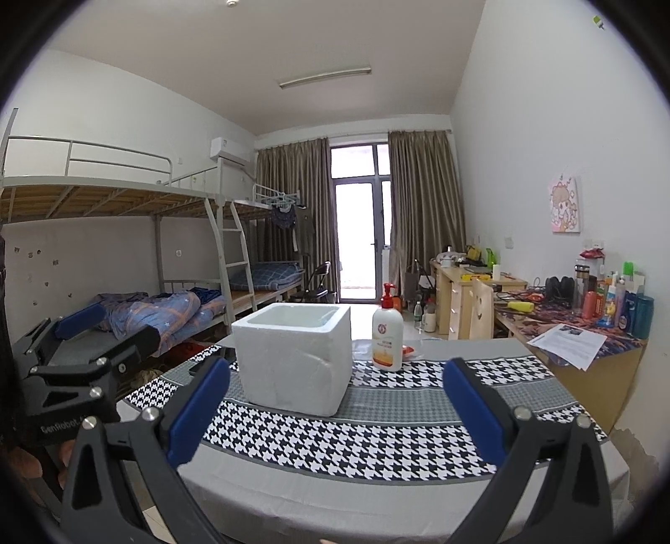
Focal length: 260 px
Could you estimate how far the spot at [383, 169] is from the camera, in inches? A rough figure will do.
around 145 inches
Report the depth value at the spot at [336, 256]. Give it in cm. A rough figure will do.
around 396 centimetres
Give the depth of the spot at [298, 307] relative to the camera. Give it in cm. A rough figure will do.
around 53 centimetres
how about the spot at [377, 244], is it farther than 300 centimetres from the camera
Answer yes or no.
yes
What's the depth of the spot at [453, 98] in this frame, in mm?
around 2629 millimetres
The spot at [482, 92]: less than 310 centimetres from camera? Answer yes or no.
yes
